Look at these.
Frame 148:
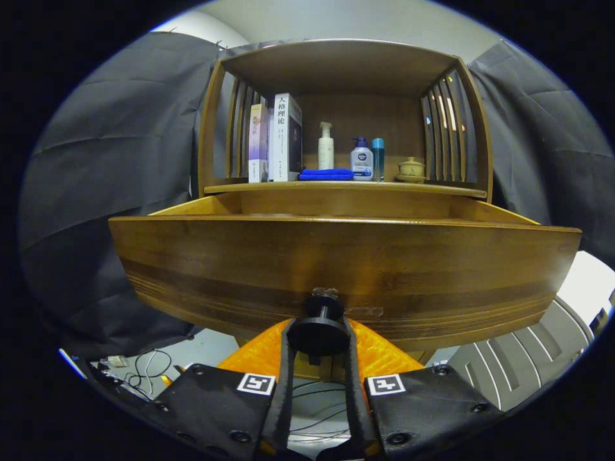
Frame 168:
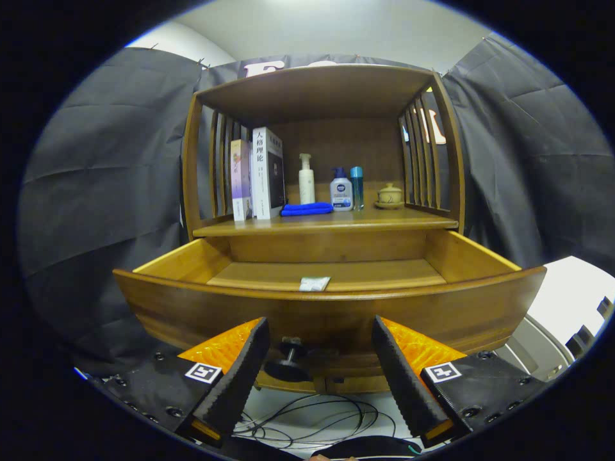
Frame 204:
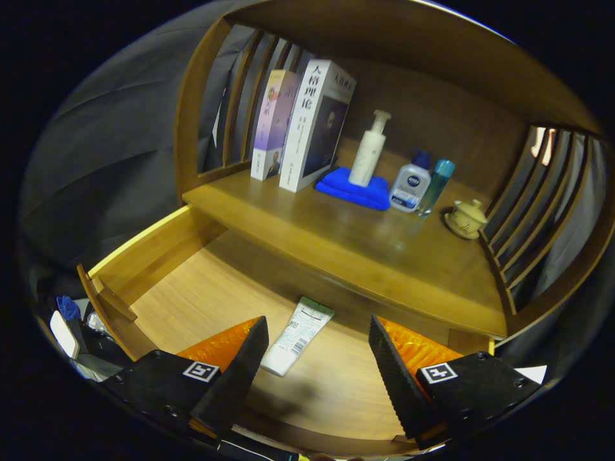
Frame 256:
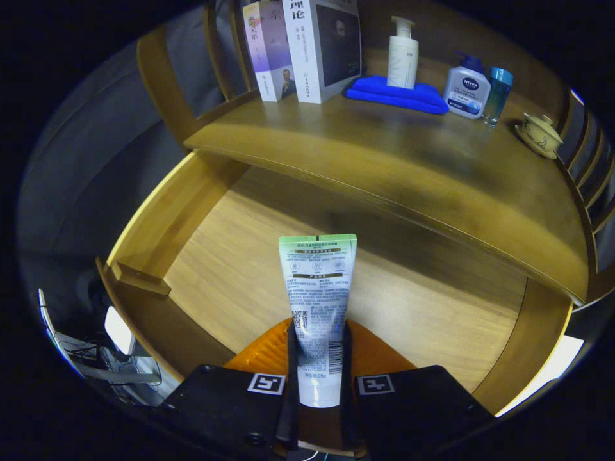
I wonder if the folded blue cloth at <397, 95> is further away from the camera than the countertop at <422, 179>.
Yes.
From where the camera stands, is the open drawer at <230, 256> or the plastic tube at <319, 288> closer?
plastic tube
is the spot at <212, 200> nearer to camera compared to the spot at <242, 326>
No.
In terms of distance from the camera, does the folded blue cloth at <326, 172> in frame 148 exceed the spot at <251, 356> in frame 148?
Yes.
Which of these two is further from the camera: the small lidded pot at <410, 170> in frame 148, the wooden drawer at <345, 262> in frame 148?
small lidded pot
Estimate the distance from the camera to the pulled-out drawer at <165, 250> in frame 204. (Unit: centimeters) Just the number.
27.4
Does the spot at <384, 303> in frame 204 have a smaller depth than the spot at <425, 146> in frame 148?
Yes.
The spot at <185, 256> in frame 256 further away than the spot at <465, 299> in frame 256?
Yes.
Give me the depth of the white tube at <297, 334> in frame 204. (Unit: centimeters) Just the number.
24.2
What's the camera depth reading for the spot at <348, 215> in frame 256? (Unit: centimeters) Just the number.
26.7
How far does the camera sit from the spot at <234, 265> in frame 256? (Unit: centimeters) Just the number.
25.0
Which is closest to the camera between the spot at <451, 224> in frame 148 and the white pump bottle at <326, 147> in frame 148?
spot at <451, 224> in frame 148
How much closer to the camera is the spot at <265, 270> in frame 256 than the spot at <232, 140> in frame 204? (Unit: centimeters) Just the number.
7.7
